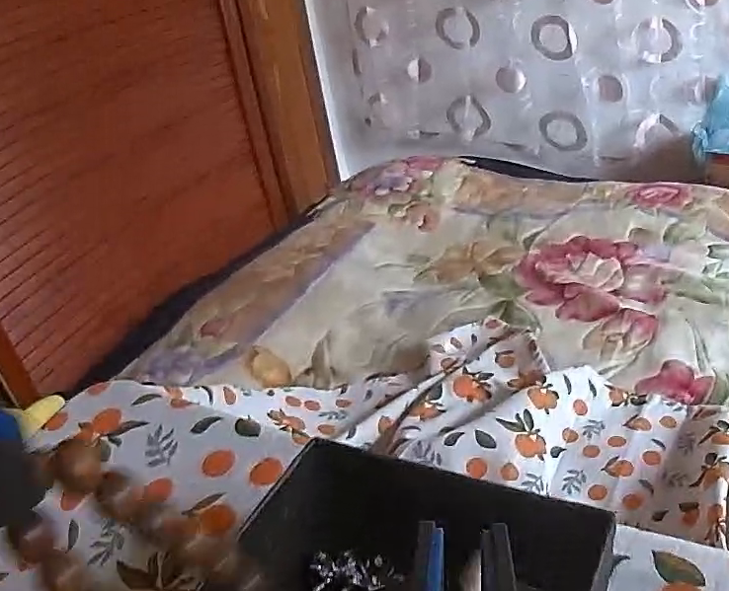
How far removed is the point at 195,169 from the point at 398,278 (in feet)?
1.50

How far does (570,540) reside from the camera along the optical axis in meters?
0.19

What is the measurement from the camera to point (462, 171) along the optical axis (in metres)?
1.34

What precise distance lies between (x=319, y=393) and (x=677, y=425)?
0.43 meters

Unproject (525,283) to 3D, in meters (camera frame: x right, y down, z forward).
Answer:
(0.259, -0.022, 0.968)

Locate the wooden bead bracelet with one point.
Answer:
(139, 578)

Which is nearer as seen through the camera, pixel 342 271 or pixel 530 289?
pixel 530 289

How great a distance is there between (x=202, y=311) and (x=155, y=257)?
0.658 ft

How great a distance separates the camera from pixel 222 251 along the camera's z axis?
1.23 m

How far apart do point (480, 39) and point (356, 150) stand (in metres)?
0.68

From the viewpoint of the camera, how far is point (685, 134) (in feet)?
5.50

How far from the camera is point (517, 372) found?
0.69 meters

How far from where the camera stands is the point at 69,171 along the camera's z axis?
0.91 metres

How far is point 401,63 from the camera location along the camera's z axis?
2.05m

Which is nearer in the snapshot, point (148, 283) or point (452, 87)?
point (148, 283)

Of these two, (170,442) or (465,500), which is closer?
(465,500)

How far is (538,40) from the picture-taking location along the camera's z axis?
1765mm

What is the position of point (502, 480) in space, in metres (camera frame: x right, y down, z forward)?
(0.134, 0.180, 0.567)
